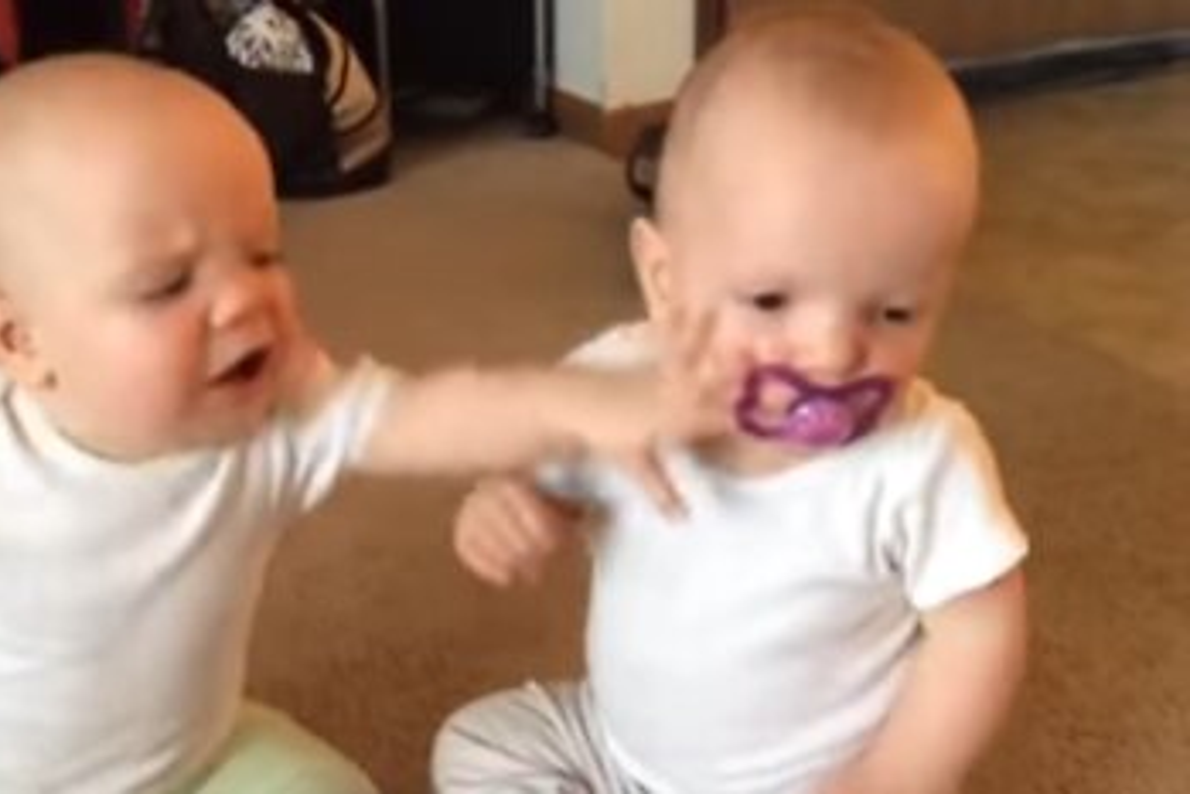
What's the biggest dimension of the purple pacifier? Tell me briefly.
Roughly 0.06 m.
